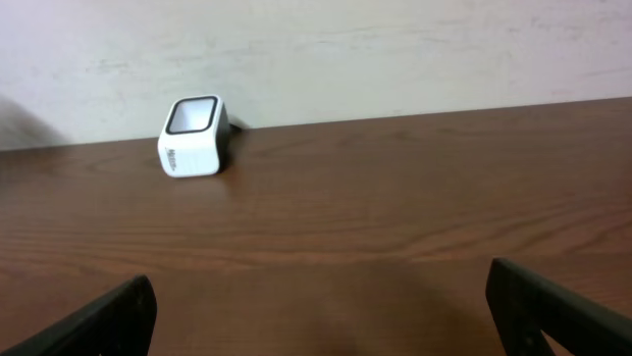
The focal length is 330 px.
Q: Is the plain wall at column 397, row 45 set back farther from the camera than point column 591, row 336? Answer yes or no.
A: Yes.
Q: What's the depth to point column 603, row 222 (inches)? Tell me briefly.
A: From where the picture was taken, point column 603, row 222 is about 13.2 in away.
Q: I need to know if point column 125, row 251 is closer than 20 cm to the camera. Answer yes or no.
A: No.
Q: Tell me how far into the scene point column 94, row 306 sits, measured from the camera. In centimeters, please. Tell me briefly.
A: Looking through the camera, point column 94, row 306 is about 7.4 cm away.
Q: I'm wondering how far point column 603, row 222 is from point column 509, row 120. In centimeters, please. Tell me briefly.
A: Straight-line distance, point column 509, row 120 to point column 603, row 222: 25.9 cm.
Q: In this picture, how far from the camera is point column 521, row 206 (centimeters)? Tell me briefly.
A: Looking through the camera, point column 521, row 206 is about 36.7 cm away.
